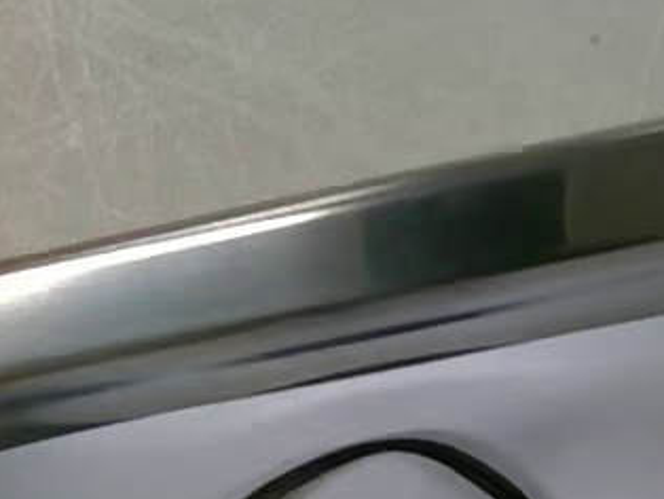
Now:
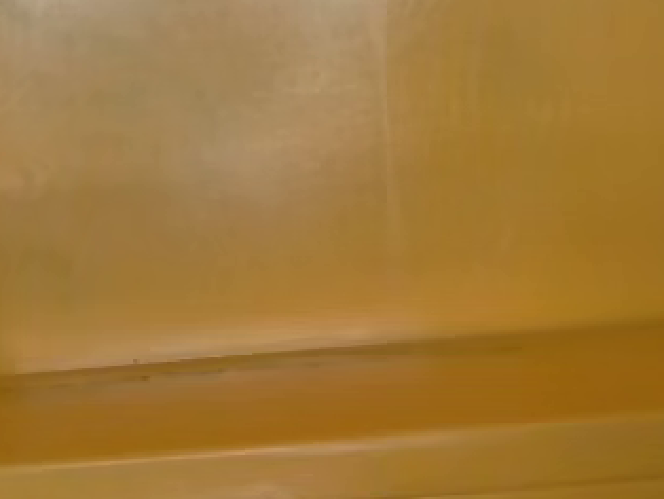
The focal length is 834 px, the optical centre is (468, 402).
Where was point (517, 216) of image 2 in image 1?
out of view
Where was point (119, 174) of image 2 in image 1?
out of view
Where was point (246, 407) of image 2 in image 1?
out of view
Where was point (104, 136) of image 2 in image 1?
out of view
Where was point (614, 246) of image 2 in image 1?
out of view
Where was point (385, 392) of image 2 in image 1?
out of view
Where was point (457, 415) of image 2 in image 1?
out of view
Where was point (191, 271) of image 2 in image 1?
out of view
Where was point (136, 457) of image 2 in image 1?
out of view
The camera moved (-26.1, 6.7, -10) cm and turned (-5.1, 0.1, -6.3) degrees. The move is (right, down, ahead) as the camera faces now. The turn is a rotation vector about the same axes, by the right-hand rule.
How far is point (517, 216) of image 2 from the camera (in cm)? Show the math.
Same point in image 1: out of view, so can't triangulate
Depth: about 22.9 cm
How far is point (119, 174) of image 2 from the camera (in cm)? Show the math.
Same point in image 1: out of view, so can't triangulate
Depth: about 22.6 cm
